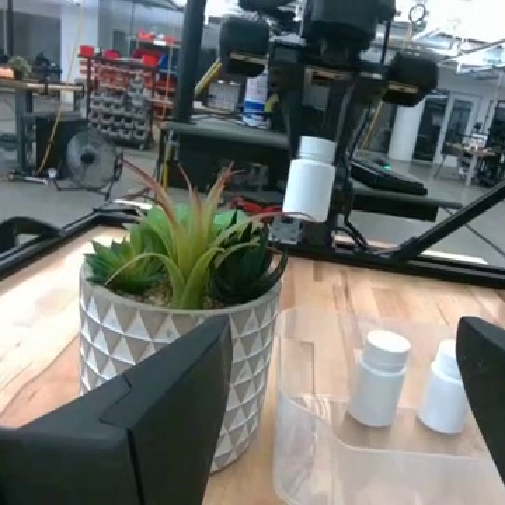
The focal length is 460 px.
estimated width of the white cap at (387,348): 35 mm.
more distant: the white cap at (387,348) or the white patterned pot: The white cap.
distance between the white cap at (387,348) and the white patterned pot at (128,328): 202 mm.
